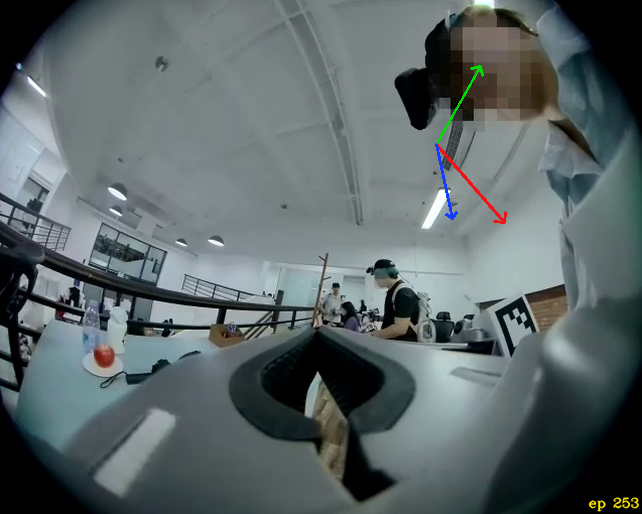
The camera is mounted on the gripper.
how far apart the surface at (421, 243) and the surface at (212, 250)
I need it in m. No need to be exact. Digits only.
7.5
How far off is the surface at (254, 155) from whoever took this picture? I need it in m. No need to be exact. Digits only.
2.6
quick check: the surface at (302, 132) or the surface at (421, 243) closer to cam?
surface at (302, 132)
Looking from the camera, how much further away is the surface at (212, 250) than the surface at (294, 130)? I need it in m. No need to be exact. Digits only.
3.5
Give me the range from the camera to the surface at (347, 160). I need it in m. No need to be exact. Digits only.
2.4
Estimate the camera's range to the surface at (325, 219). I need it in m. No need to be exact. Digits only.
4.6
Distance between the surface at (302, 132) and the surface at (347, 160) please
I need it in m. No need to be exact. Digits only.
0.9
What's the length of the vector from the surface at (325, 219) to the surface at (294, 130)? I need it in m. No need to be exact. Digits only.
2.8
